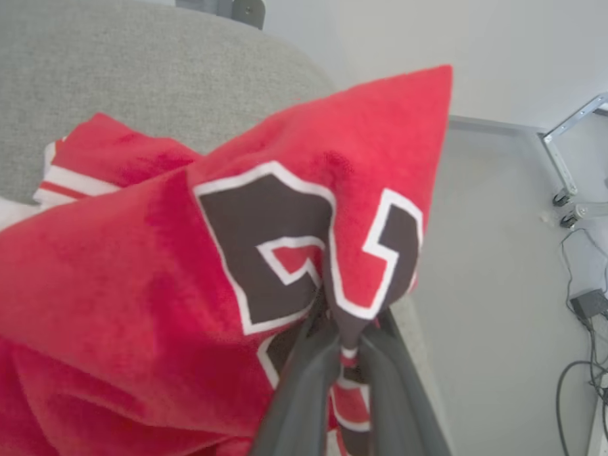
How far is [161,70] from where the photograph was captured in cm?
25.3

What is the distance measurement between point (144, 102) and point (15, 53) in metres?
0.089

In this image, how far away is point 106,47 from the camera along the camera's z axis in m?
0.250

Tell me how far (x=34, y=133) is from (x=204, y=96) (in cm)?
10.7

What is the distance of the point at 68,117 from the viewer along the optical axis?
22.3 centimetres

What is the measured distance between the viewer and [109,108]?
0.777ft

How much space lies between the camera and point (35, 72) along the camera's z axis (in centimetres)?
23.3

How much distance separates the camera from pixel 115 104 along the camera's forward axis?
9.45 inches

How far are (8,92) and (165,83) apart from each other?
0.309ft

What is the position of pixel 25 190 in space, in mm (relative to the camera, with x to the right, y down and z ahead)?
(-154, -21, 193)

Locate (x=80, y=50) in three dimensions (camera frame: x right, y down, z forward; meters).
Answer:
(-0.164, -0.130, 0.251)

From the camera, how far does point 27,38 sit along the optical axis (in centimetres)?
24.4

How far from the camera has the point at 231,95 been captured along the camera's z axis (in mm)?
257

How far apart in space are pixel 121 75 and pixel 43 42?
0.192 ft

